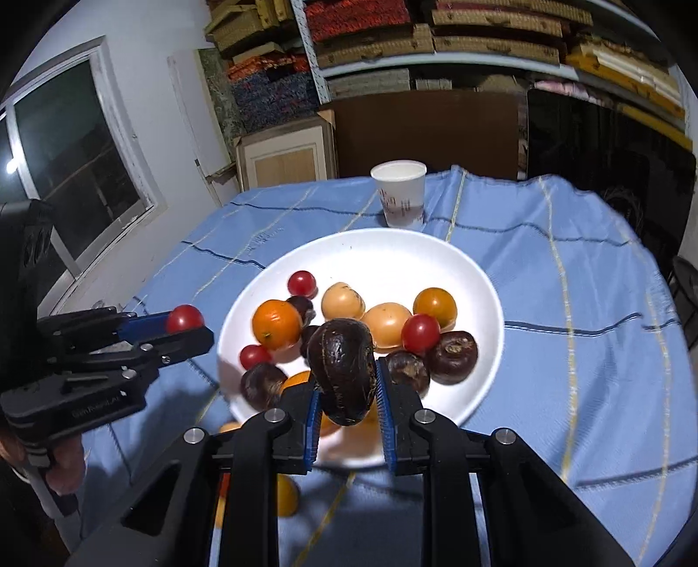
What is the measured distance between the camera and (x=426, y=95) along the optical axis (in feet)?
2.79

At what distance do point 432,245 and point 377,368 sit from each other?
0.20m

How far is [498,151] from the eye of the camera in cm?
87.9

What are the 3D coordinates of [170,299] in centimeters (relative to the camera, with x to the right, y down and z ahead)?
(-29.6, 0.4, 36.9)

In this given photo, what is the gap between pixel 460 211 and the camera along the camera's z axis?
0.36 m

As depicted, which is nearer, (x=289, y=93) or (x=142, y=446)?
(x=142, y=446)

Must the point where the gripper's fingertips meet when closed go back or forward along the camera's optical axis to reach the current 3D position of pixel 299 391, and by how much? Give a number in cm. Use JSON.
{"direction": "back", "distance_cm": 3.5}

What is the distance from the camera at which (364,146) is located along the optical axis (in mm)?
1105

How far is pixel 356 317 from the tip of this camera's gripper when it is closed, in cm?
11.1

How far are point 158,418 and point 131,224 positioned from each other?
128.6 cm

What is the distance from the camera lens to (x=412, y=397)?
88 mm

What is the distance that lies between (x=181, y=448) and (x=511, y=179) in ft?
4.18

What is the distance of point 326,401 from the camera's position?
0.10 meters

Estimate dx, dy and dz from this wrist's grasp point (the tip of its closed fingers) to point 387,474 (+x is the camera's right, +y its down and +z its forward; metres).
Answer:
(0.025, 0.090, 0.031)

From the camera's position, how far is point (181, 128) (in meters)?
1.02

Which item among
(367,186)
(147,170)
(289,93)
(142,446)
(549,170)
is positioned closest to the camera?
(142,446)

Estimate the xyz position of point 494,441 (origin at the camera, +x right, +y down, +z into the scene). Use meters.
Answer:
(0.041, 0.041, 0.061)

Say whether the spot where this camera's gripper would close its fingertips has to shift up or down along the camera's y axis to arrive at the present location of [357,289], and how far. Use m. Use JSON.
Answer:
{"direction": "up", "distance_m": 0.045}

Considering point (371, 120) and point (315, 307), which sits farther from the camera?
point (371, 120)

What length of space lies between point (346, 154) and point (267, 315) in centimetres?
117.5

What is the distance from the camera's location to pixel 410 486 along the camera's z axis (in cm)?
15.1

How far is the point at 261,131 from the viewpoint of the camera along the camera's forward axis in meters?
1.22

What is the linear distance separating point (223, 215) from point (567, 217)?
688 mm

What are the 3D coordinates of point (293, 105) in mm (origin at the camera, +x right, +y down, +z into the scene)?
(-309, -1030, 1151)

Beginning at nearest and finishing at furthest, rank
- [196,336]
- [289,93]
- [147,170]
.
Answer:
[196,336] < [147,170] < [289,93]

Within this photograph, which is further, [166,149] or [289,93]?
[289,93]

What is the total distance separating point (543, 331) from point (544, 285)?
64 millimetres
